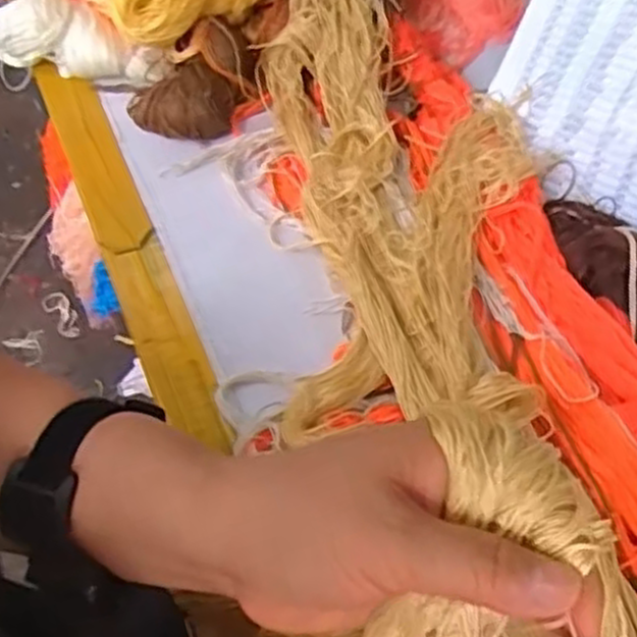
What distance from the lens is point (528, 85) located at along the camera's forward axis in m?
0.568

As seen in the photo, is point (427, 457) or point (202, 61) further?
point (202, 61)

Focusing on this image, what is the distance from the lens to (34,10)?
1.957ft

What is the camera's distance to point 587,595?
0.824 feet

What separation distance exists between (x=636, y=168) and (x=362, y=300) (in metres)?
0.203

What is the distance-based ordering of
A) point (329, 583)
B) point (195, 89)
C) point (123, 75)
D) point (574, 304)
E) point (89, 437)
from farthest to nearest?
point (123, 75) → point (195, 89) → point (574, 304) → point (89, 437) → point (329, 583)

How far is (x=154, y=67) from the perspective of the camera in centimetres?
62.0

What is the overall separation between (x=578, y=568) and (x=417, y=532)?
0.174 ft

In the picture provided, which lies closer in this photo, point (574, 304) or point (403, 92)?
point (574, 304)

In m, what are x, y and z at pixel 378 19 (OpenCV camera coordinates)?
(0.044, -0.223, 0.597)

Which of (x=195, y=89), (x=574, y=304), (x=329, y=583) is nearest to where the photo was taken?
(x=329, y=583)

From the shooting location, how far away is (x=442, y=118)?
571 millimetres

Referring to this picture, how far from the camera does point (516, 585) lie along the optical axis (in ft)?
0.804

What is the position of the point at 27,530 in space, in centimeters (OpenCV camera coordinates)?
(-11.8, 8.6, 31.4)

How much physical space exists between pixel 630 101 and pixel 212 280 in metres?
0.295

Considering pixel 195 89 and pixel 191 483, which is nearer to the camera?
pixel 191 483

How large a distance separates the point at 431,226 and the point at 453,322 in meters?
0.071

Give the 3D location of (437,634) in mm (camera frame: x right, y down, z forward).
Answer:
(40, 107, 271)

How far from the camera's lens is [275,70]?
0.588 metres

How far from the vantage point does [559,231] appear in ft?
1.715

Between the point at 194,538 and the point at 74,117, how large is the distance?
17.85 inches

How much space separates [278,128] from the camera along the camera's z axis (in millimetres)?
577

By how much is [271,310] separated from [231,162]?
0.127 metres
